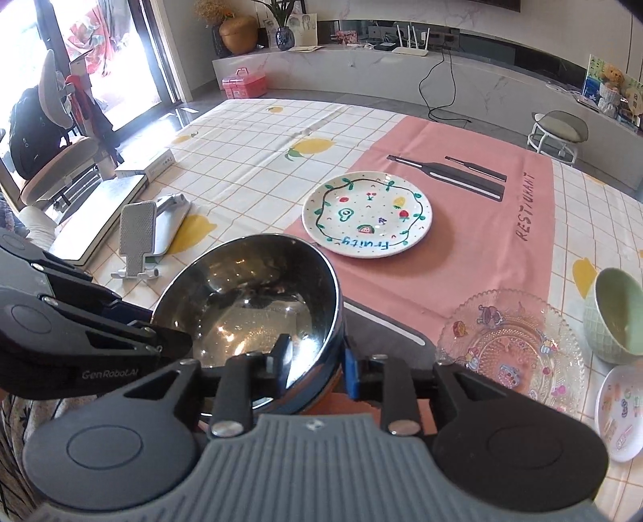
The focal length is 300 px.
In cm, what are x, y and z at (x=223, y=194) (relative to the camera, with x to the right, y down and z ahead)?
(-13.3, -10.9, 40.6)

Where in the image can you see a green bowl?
(617, 317)

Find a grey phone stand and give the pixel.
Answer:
(139, 237)

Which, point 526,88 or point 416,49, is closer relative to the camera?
point 526,88

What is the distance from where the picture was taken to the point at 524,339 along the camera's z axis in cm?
21.7

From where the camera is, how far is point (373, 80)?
1.505m

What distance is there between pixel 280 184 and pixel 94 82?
2892 mm

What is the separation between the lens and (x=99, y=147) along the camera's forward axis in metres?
1.001

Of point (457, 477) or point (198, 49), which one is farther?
point (198, 49)

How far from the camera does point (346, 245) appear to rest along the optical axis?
304mm

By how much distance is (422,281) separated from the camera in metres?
0.276

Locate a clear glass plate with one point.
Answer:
(512,347)

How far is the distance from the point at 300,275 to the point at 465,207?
0.848 feet

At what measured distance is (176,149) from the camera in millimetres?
550

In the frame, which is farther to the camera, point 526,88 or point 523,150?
point 526,88

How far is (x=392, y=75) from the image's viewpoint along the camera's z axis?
142.0 cm

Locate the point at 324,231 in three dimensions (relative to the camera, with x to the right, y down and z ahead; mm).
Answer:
(9, -42, 322)

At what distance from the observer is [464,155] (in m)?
0.404

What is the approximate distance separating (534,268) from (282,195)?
322 millimetres

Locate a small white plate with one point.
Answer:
(621, 412)

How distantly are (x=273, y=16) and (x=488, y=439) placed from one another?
248.7 centimetres

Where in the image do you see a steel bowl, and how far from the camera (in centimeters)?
[257, 317], 18.3 centimeters
